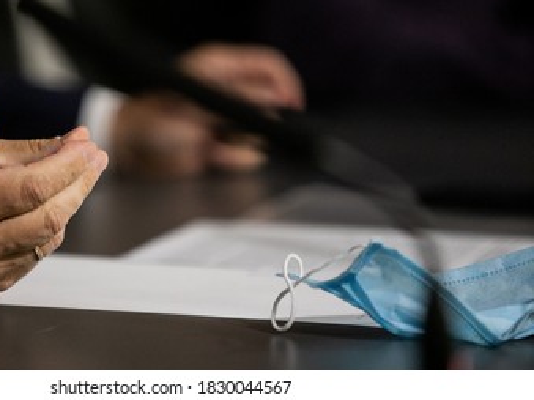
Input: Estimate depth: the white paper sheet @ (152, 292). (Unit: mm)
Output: 1056 millimeters
